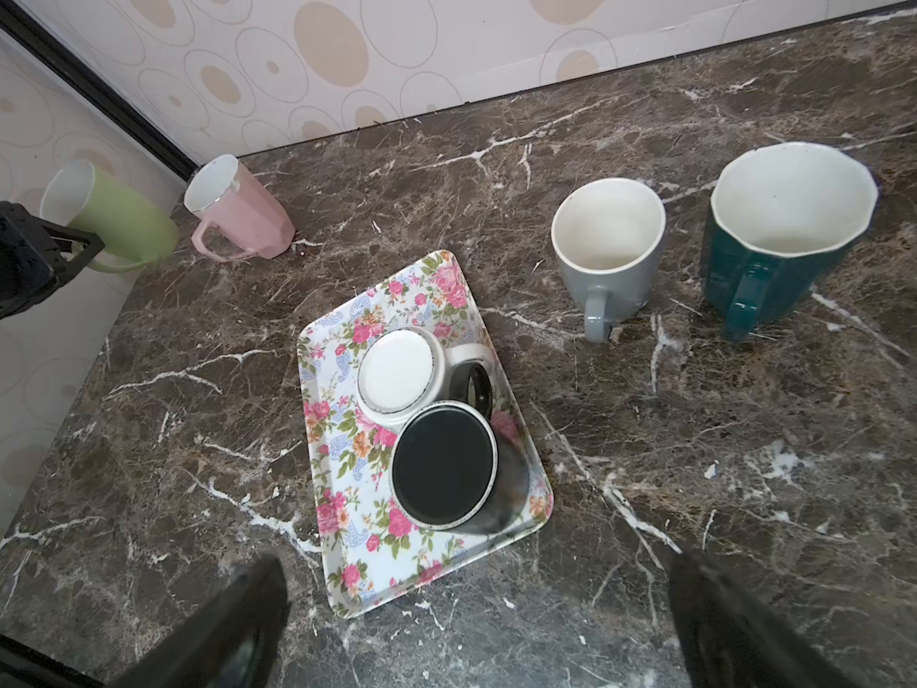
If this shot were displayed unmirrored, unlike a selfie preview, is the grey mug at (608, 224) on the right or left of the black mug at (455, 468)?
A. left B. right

B

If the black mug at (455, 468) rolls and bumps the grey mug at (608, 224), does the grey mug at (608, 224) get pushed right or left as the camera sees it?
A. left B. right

B

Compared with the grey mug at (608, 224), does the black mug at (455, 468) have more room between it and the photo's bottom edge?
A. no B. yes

A

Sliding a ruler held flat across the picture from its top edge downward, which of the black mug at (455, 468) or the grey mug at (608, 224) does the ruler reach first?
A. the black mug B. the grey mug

B

